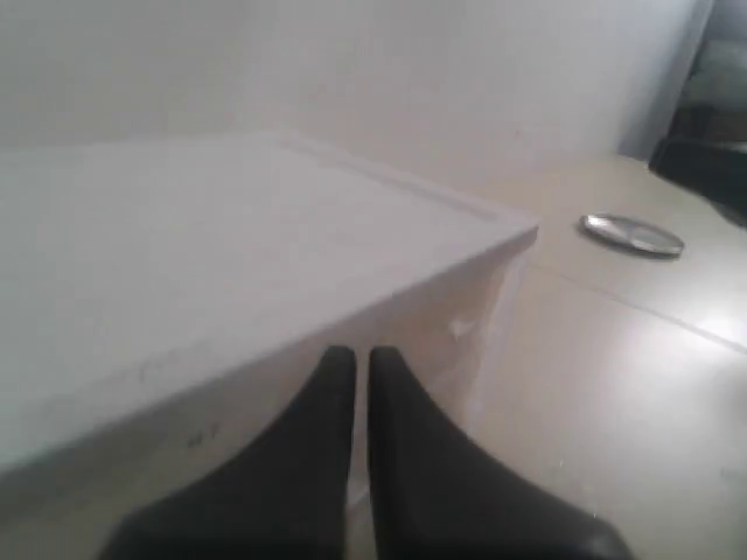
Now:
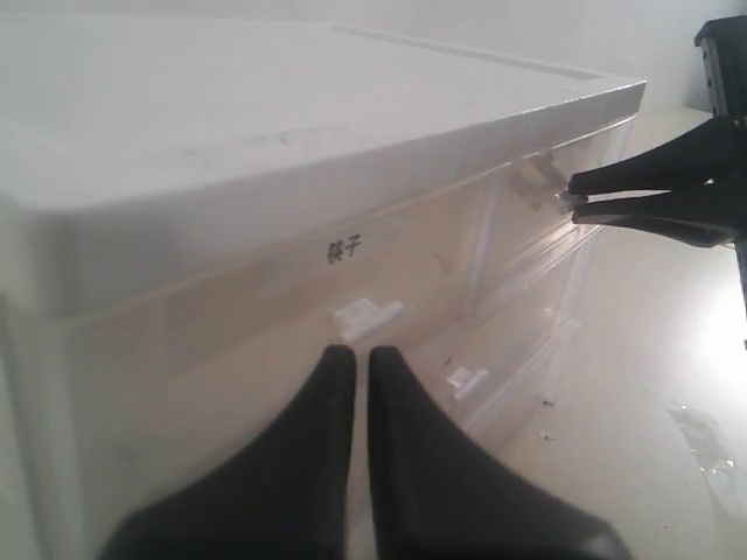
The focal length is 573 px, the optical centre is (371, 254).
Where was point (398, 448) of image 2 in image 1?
on the gripper
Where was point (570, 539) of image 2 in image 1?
on the gripper
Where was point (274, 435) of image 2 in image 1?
on the gripper
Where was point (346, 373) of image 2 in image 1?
on the gripper
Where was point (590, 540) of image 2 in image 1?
on the gripper
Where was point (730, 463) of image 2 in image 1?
hidden
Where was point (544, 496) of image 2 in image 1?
on the gripper
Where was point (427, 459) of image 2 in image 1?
on the gripper
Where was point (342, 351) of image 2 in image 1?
on the gripper
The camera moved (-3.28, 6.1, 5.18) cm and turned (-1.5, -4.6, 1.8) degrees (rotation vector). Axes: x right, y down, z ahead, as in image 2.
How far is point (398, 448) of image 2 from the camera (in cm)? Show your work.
Match in image 1: it moves with the camera, so can't triangulate
Depth ≈ 7.5 cm
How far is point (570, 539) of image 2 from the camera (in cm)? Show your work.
Match in image 1: it moves with the camera, so can't triangulate
Depth ≈ 5.0 cm
